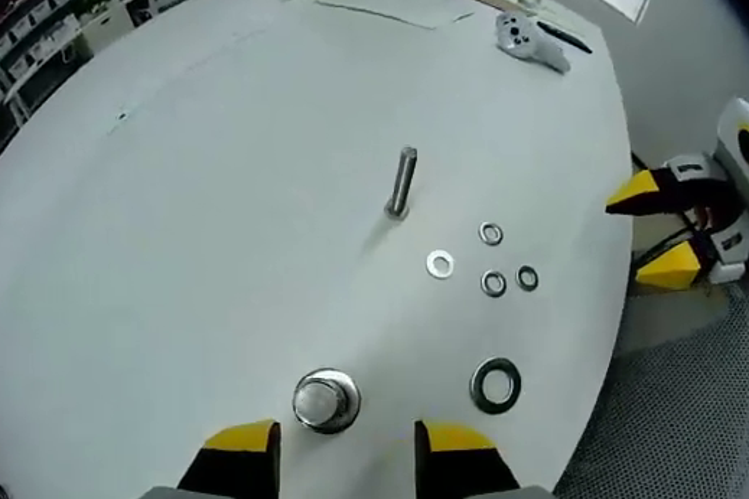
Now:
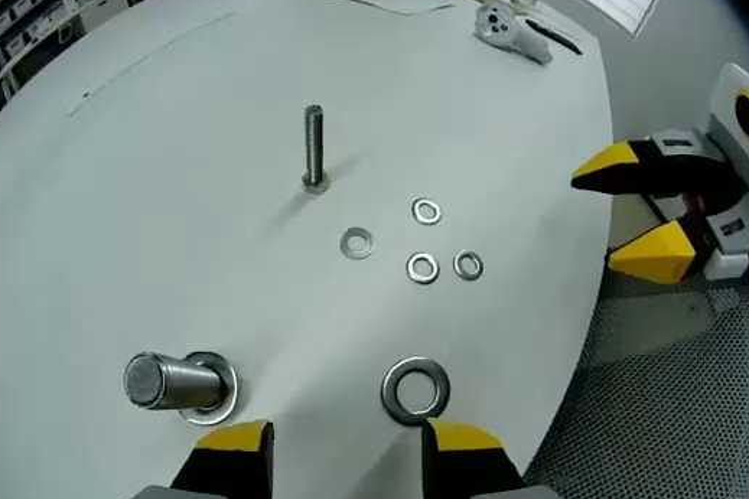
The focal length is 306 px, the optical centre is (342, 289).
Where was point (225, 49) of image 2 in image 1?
[269, 70]
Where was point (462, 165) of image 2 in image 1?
[512, 187]
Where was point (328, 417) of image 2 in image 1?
[430, 414]
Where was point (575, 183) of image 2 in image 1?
[608, 210]
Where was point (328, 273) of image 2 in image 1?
[420, 292]
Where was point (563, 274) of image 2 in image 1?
[598, 279]
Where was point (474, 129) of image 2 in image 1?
[516, 150]
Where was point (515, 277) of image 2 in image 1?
[562, 285]
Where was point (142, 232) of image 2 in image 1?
[230, 259]
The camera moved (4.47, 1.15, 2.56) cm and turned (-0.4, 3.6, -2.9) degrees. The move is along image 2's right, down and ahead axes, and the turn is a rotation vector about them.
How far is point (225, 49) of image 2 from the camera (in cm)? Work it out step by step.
Same point in image 1: (269, 70)
Lens distortion: too large to triangulate
Depth by eye ~ 25.1 cm
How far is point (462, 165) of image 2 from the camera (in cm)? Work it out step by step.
Same point in image 1: (512, 187)
Lens distortion: too large to triangulate
Depth by eye ~ 20.0 cm
